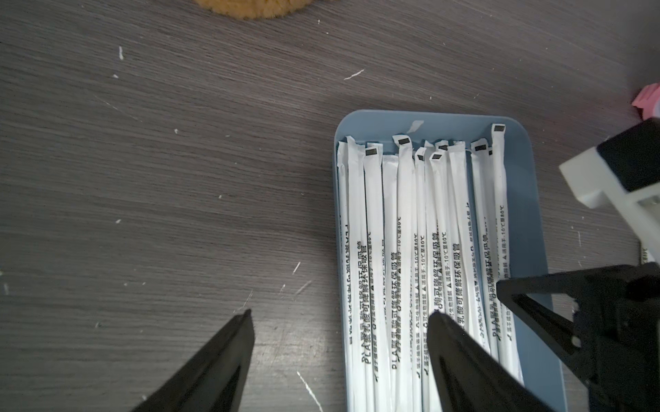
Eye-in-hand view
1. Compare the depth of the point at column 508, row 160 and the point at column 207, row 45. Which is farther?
The farther one is the point at column 508, row 160.
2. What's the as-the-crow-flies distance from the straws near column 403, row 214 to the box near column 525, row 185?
I get 5 in.
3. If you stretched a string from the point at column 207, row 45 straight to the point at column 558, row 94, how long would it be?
Estimated: 16 in.
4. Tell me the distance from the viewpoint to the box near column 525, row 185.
9 in.
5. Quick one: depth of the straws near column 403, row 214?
8 in.
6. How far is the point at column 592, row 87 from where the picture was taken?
Around 12 in.
